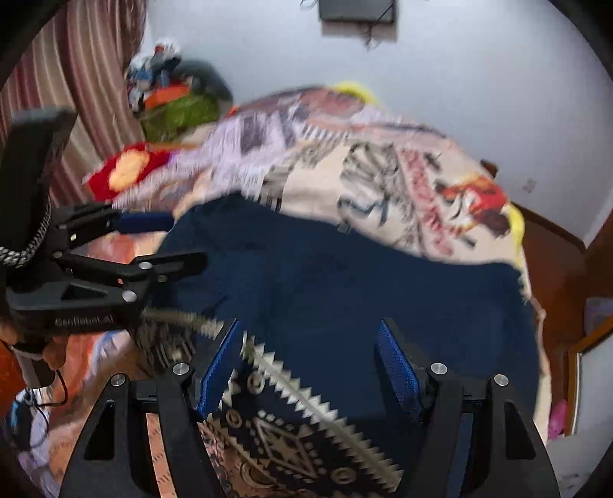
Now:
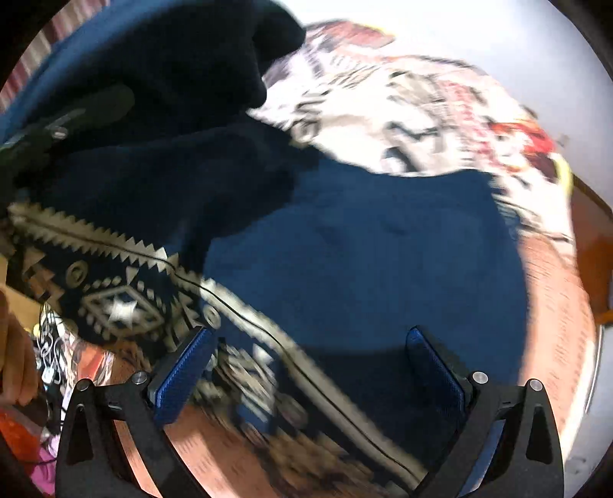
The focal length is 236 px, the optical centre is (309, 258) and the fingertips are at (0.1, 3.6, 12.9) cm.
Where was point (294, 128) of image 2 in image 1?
[261, 202]
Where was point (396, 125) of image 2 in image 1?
[347, 201]
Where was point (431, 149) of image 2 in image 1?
[377, 222]
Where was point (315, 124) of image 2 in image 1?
[277, 200]
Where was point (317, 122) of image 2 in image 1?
[279, 198]
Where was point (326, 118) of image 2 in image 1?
[287, 194]
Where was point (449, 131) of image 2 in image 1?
[397, 200]
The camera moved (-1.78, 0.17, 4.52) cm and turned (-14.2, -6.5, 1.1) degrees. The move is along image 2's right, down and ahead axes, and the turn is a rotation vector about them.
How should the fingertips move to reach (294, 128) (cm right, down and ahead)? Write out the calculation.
In image 1: (261, 202)
Lens distortion: too large to triangulate
Estimated depth ≈ 27.5 cm
Right of the camera ≈ -2.0 cm
Down from the camera ≈ -17.0 cm
From the fingertips = (right, down, depth) - fingertips = (-2.0, -17.0, 27.5) - (0.1, 3.6, 12.9) = (-2.1, -20.6, 14.6) cm
Is that point where the fingertips would close? no
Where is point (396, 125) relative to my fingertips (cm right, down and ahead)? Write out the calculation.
In image 1: (347, 201)
Lens distortion: too large to triangulate
Estimated depth ≈ 22.3 cm
Right of the camera ≈ 9.9 cm
Down from the camera ≈ -15.1 cm
From the fingertips = (right, down, depth) - fingertips = (9.9, -15.1, 22.3) - (0.1, 3.6, 12.9) = (9.8, -18.7, 9.4) cm
Is that point where the fingertips would close? no
